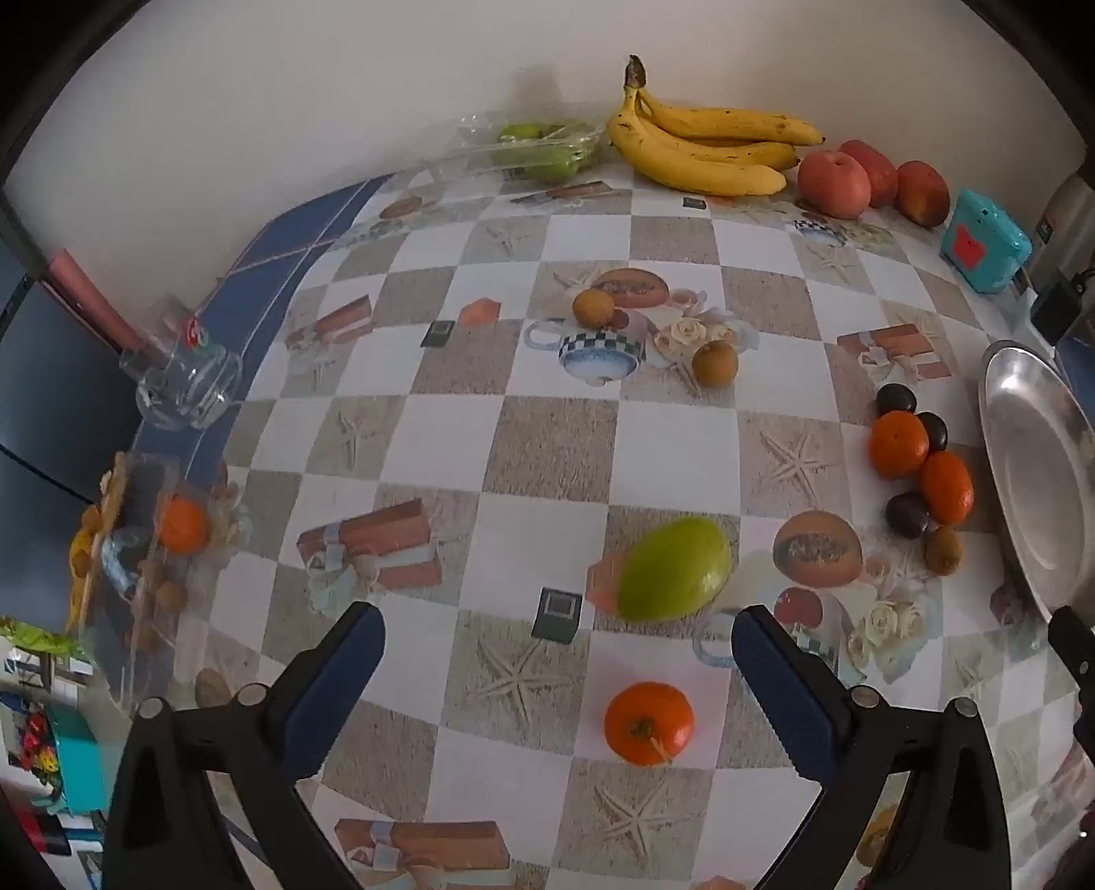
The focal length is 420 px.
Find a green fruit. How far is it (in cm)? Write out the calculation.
Pixel: (678, 567)
Endpoints: (617, 594), (729, 547)
Apparent span = √((729 − 617)² + (594 − 547)²) = 121 px
Physical span ≈ 5.0 cm
Depth = focal length × physical span ÷ apparent span = 420 × 5.0 ÷ 121 = 17.4 cm
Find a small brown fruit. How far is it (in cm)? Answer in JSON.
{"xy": [716, 359], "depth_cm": 20.8}
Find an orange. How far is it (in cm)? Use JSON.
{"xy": [898, 437], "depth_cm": 16.7}
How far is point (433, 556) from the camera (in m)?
0.213
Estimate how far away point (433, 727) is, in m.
0.177
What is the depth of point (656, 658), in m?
0.176
